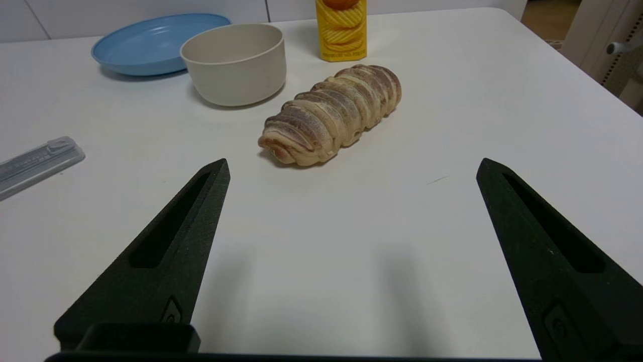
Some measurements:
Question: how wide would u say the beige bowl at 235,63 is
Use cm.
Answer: I'd say 10.2 cm.

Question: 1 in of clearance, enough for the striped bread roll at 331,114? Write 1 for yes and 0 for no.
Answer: 0

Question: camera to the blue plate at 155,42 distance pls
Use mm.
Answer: I'd say 528 mm.

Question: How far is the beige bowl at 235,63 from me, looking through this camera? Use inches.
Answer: I'd say 12.4 in.

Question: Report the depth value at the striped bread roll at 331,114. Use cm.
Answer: Approximately 26.9 cm.

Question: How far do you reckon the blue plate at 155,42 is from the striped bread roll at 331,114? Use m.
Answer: Around 0.420 m, point to point.

